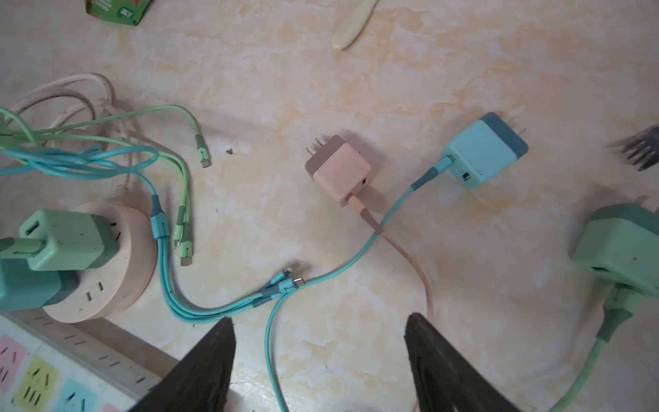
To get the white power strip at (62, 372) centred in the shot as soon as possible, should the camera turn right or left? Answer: left
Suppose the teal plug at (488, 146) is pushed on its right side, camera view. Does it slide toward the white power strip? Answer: yes
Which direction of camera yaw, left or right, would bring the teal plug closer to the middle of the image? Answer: right
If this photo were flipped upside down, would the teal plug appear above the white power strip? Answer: no
